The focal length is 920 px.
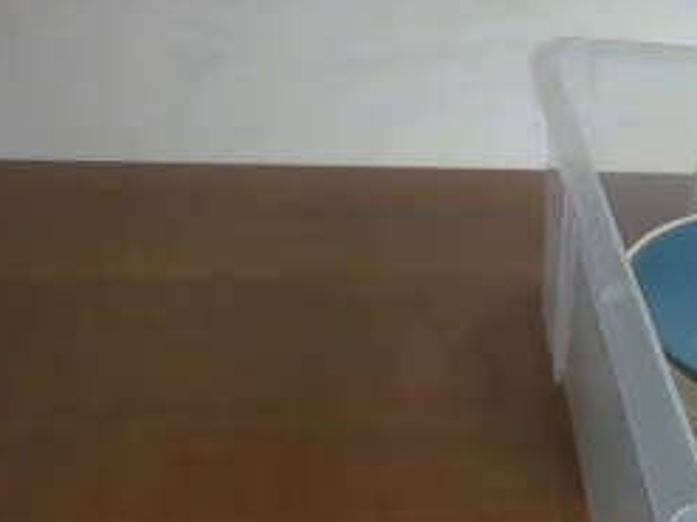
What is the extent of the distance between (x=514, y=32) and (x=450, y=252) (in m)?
0.171

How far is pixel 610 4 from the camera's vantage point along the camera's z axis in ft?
1.920

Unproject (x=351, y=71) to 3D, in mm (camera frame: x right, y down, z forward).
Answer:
(4, -122, 607)

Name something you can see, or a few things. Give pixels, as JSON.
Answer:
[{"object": "container wall", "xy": [627, 444]}]

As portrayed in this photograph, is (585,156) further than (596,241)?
Yes

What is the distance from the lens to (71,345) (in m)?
0.444

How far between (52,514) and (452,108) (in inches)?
14.69

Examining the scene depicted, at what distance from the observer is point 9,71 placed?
1.997ft

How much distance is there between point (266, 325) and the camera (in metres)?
0.456

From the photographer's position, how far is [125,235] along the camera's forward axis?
1.768ft

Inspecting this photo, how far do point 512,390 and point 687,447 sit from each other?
23.5cm

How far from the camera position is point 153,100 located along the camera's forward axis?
616 mm

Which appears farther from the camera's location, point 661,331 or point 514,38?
point 514,38

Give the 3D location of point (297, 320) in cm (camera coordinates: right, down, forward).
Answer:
(-2.2, 2.9, 46.0)

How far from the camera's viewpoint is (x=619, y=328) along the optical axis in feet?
0.718

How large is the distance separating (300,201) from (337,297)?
4.50 inches

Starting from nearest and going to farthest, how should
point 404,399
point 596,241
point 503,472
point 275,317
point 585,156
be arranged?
1. point 596,241
2. point 585,156
3. point 503,472
4. point 404,399
5. point 275,317

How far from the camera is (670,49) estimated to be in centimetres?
42.9
